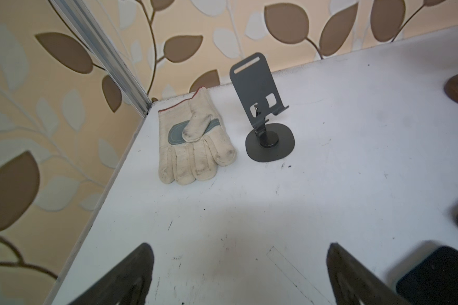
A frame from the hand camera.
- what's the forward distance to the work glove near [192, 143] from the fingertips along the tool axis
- 23.6 cm
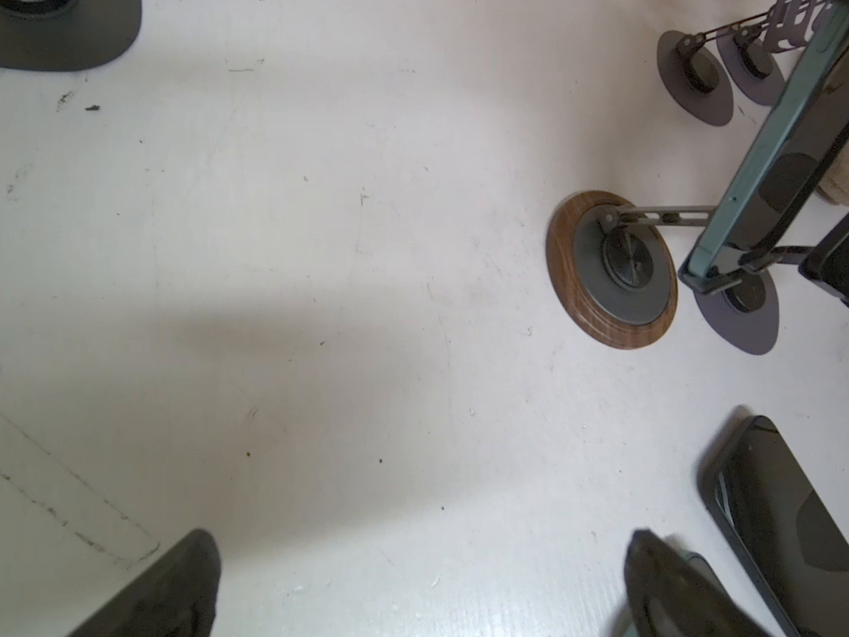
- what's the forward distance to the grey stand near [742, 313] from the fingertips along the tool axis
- 18.5 cm
